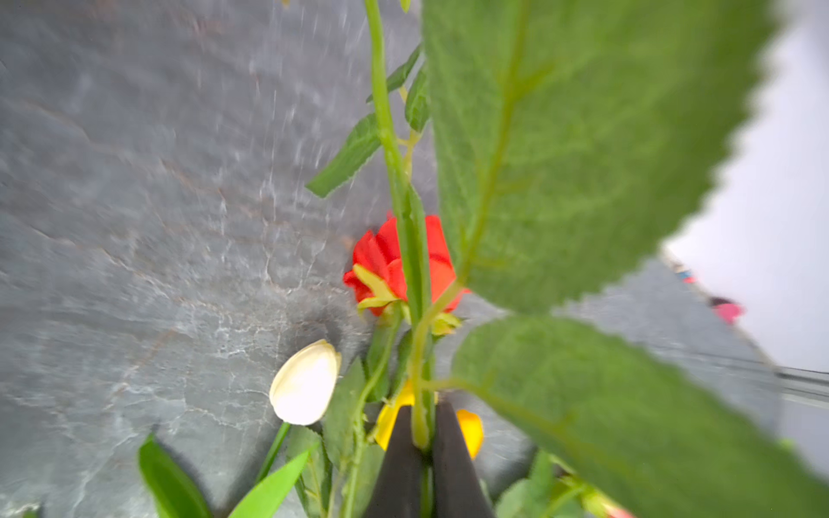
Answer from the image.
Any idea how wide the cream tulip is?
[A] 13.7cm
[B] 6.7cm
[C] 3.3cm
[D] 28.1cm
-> C
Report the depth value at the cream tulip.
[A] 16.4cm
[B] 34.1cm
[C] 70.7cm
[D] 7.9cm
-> A
